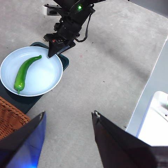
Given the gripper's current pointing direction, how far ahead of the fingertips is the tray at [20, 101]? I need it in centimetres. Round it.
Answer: 32
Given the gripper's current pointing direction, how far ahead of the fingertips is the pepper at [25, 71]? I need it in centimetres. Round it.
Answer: 38
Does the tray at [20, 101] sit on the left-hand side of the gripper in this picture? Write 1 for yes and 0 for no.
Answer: 1
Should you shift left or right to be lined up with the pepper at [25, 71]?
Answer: left
